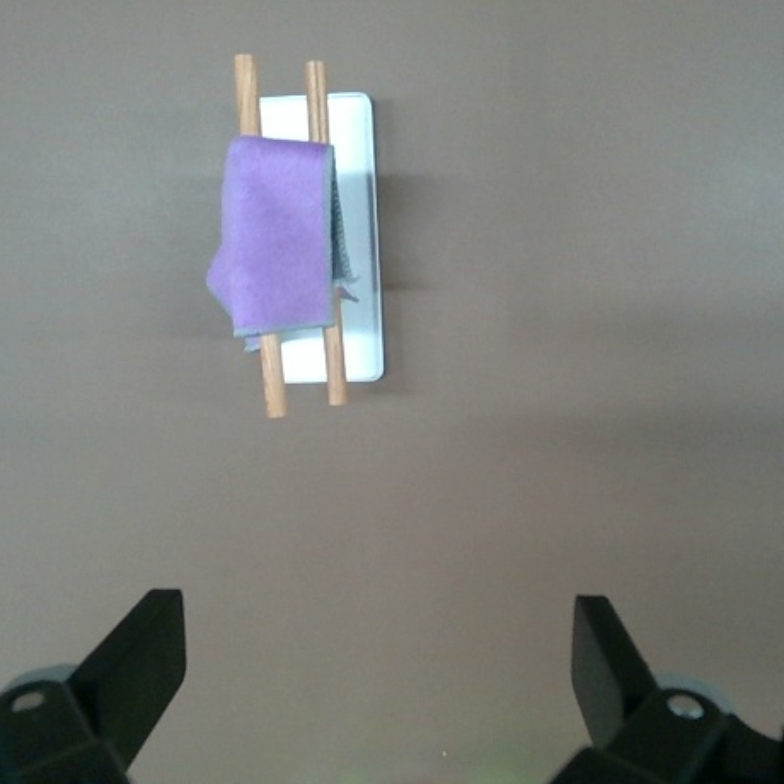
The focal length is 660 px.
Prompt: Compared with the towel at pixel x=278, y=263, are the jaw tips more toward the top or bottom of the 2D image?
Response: bottom

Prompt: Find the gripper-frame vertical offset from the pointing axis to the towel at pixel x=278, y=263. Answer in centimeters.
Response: 11.7 cm up

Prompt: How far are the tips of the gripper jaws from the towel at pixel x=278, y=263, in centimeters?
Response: ~32.5 cm

